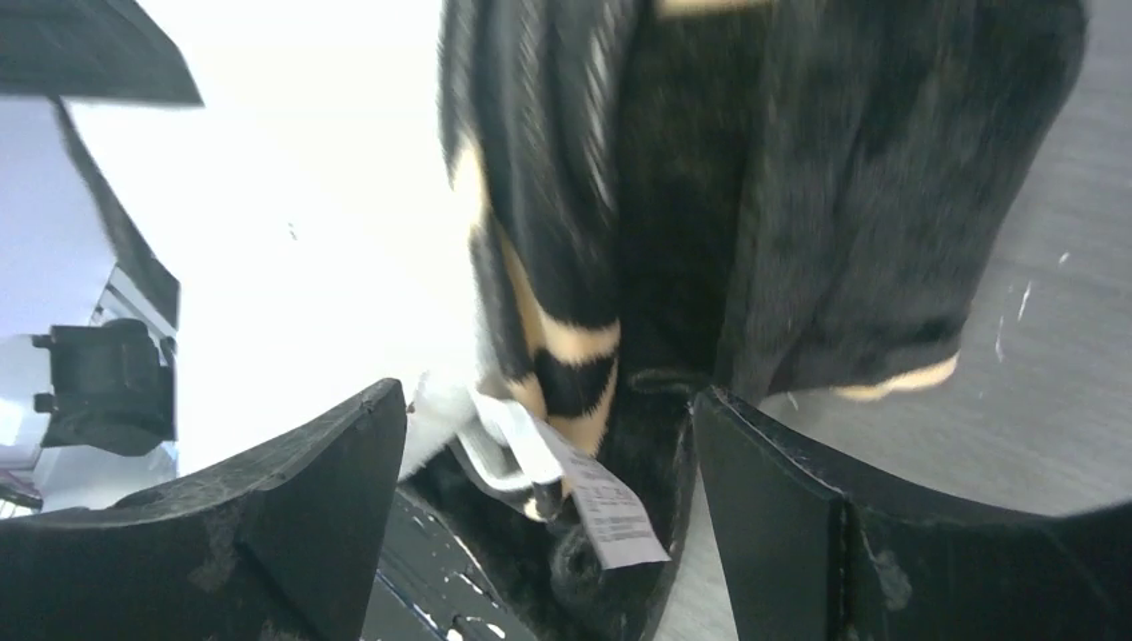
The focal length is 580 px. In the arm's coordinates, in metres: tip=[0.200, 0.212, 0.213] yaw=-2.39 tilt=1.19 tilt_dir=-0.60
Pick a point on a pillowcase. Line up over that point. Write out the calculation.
Pillowcase: pixel (801, 200)
Spot straight below the gripper: (722, 442)
Offset right in the picture ≈ 0.065 m
Offset up in the picture ≈ 0.046 m
Picture right, in the arm's axes = (cos(yaw), sin(yaw)) = (cos(-2.39), sin(-2.39)) = (-0.731, -0.683)
Picture up, in the arm's axes = (-sin(yaw), cos(yaw)) = (0.683, -0.731)
Move = offset right × picture right + offset up × picture up = 0.065 × (-0.731, -0.683) + 0.046 × (0.683, -0.731) = (-0.016, -0.078) m
Goal = tip + move = (0.200, 0.212) + (-0.016, -0.078) = (0.184, 0.134) m
Distance to move = √((-0.016)² + (-0.078)²) = 0.080 m
Lined up before the move (within 0.02 m)? 0.080 ≥ 0.02, so no
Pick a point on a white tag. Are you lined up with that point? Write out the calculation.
White tag: pixel (601, 501)
Spot straight below the gripper: (722, 442)
Offset right in the picture ≈ -0.001 m
Offset up in the picture ≈ -0.027 m
Picture right, in the arm's axes = (cos(yaw), sin(yaw)) = (cos(-2.39), sin(-2.39)) = (-0.731, -0.683)
Picture up, in the arm's axes = (-sin(yaw), cos(yaw)) = (0.683, -0.731)
Move = offset right × picture right + offset up × picture up = -0.001 × (-0.731, -0.683) + (-0.027) × (0.683, -0.731) = (-0.018, 0.020) m
Goal = tip + move = (0.200, 0.212) + (-0.018, 0.020) = (0.182, 0.232) m
Distance to move = √((-0.018)² + 0.020²) = 0.027 m
Lined up (within 0.02 m)? 0.027 ≥ 0.02, so no
